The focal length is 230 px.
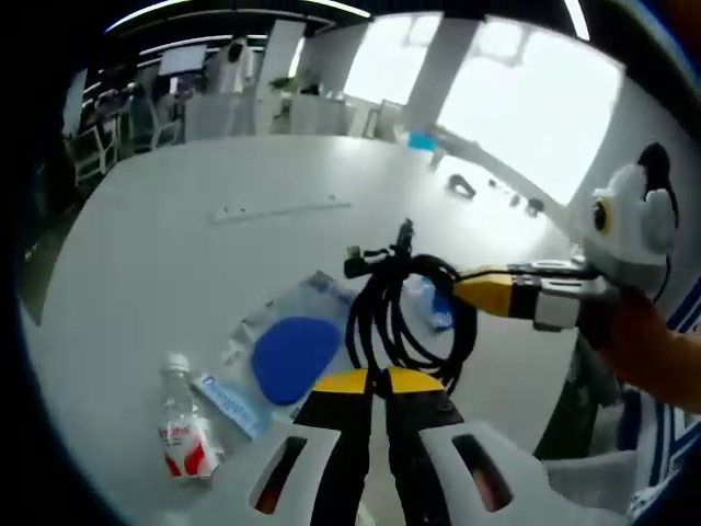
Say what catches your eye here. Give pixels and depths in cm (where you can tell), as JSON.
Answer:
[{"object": "coiled black cable", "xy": [408, 312]}, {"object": "white table", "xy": [142, 263]}, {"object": "blue disc", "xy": [290, 356], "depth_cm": 21.8}, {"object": "small water bottle", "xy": [181, 422]}]

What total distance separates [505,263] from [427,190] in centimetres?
35.2

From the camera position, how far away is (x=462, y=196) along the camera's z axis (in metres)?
0.808

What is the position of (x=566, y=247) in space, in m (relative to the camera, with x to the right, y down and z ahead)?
(1.113, -0.128, 0.980)

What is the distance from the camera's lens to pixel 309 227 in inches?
15.66

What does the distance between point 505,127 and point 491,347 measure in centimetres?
241.7

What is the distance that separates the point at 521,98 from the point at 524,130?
38.0 centimetres

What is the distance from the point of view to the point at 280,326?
239 millimetres

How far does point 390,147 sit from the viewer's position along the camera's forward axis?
1041mm

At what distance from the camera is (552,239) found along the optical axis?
3.083ft

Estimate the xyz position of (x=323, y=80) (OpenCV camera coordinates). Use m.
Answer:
(-1.012, -3.960, 3.610)

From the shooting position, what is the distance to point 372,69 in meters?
2.703

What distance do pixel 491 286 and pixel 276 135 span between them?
0.955 m

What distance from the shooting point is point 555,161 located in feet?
4.847

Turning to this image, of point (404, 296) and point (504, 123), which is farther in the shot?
point (504, 123)

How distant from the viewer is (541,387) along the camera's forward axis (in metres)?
0.279

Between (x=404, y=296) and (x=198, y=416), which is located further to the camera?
(x=404, y=296)

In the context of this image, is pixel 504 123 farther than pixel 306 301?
Yes
